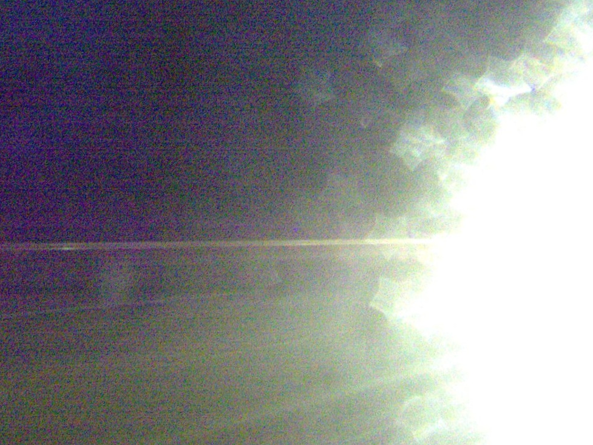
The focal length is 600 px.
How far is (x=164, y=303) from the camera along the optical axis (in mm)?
10081

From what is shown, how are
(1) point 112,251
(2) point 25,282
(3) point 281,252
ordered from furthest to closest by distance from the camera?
1. (3) point 281,252
2. (1) point 112,251
3. (2) point 25,282

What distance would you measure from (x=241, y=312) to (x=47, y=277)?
6.88m

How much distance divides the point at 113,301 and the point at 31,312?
173cm

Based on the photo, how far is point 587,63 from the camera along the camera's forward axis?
78.1 metres

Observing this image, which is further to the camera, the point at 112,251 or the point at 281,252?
the point at 281,252

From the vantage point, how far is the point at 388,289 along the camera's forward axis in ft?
43.4

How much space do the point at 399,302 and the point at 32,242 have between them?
19254mm

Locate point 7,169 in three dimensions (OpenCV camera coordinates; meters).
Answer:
(-27.02, -4.85, 53.16)

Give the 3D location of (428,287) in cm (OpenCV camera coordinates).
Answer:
(281, 136, 1384)

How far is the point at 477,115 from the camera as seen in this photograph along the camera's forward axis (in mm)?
76227

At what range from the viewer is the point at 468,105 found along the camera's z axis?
2950 inches

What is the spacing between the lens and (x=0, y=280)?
517 inches

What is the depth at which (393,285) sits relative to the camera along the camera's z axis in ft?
45.8

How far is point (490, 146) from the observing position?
73.9 metres

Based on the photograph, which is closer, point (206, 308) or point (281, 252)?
point (206, 308)

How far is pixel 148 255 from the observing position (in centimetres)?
2890

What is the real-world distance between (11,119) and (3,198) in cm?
753

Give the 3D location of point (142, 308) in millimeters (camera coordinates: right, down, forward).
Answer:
(-2422, 1322, 9293)

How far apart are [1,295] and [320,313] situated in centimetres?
584

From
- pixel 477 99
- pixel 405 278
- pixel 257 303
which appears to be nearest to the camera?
pixel 257 303

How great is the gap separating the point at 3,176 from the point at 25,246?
3243 centimetres

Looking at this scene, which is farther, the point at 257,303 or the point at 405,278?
the point at 405,278
